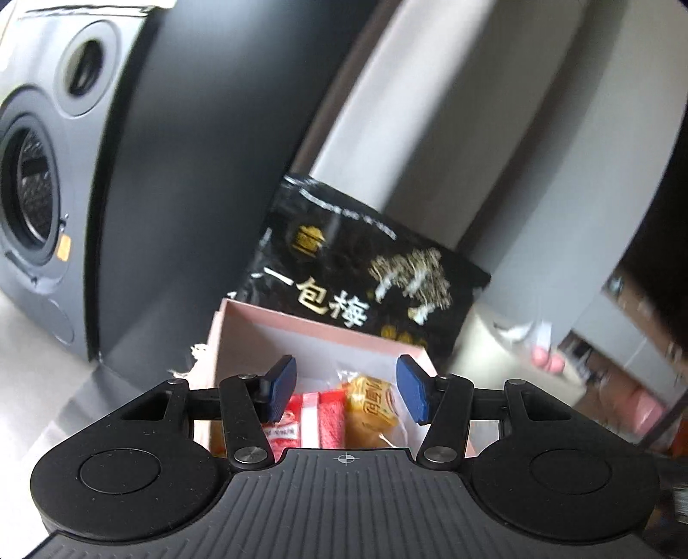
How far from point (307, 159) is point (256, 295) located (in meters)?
0.177

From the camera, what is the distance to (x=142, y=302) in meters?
0.552

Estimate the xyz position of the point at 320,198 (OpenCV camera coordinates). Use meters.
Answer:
(-0.023, -0.077, 0.283)

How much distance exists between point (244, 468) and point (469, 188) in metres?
0.786

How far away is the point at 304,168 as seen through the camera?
0.374 meters

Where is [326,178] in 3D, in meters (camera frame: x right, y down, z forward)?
(-0.023, -0.126, 0.368)

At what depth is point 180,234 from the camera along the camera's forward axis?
0.479m

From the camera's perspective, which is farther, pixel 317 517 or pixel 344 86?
pixel 344 86

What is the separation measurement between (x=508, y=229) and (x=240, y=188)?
84.5 cm

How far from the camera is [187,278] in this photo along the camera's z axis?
513mm

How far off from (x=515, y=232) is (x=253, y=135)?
833 millimetres

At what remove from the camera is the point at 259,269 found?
30.5 centimetres

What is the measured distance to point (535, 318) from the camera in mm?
986

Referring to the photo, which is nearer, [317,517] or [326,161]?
[317,517]

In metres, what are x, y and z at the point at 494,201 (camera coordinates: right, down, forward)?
(0.543, -0.300, 1.057)

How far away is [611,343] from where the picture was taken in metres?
1.029

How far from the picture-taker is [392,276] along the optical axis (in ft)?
1.040

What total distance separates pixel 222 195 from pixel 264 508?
0.460m

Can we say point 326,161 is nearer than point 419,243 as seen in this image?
No

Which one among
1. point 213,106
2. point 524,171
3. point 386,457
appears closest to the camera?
point 386,457

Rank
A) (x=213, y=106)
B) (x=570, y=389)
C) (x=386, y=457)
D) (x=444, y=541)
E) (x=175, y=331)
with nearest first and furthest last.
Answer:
(x=444, y=541) < (x=386, y=457) < (x=570, y=389) < (x=213, y=106) < (x=175, y=331)

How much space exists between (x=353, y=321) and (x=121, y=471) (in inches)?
11.18

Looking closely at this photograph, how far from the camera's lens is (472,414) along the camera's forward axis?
88 mm
